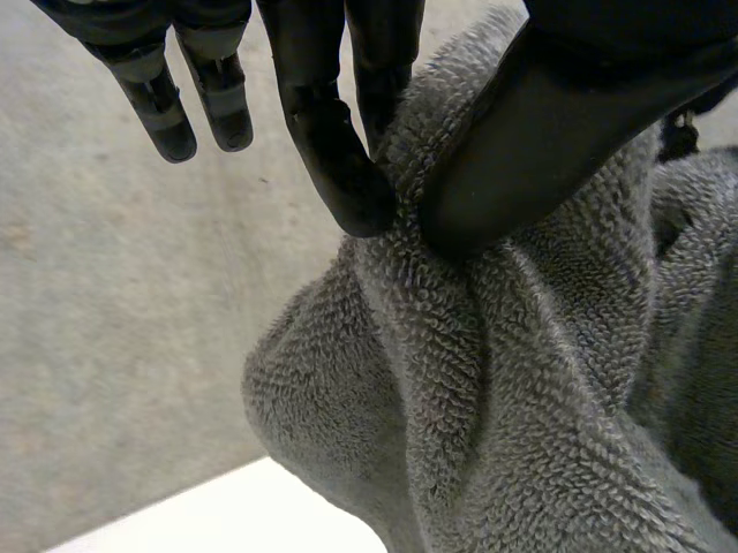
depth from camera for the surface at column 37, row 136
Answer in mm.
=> 569 millimetres
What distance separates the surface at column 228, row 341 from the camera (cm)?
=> 69 centimetres
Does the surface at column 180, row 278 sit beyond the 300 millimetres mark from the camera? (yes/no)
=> yes
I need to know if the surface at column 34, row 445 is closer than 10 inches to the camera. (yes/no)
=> no
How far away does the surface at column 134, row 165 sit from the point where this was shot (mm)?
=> 621 millimetres
